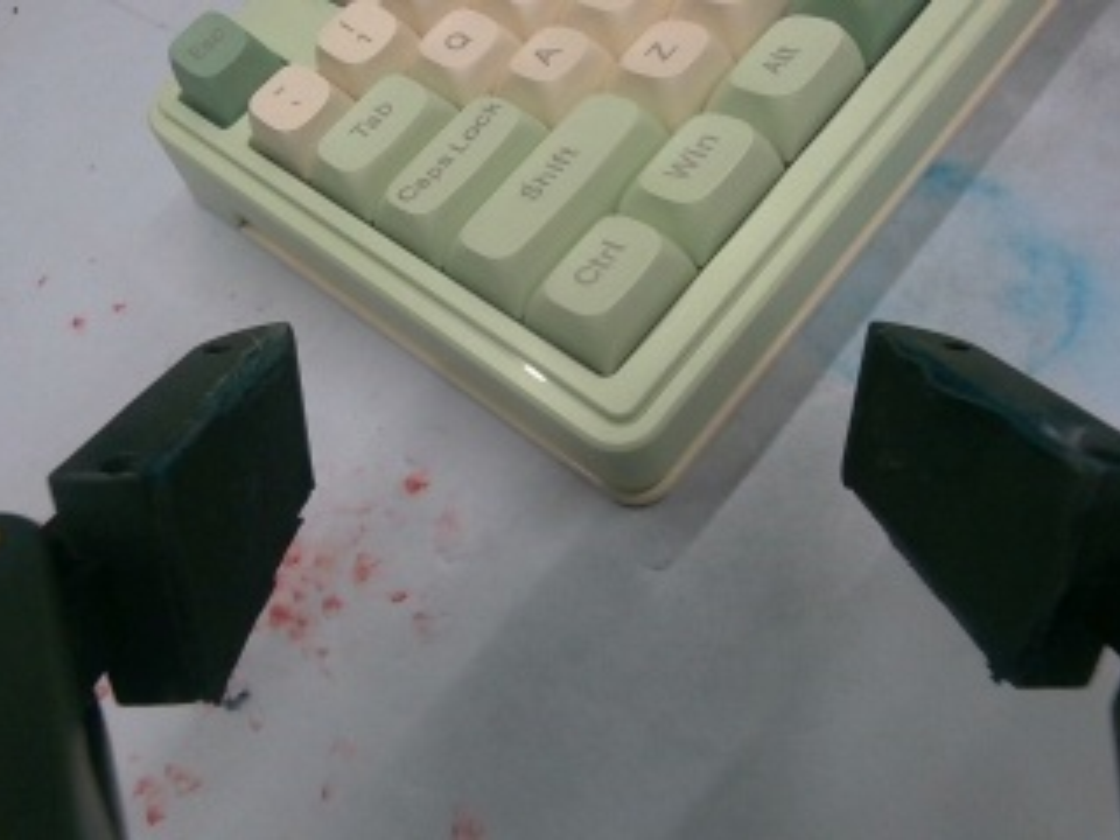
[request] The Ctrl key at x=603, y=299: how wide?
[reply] 2.2 centimeters.
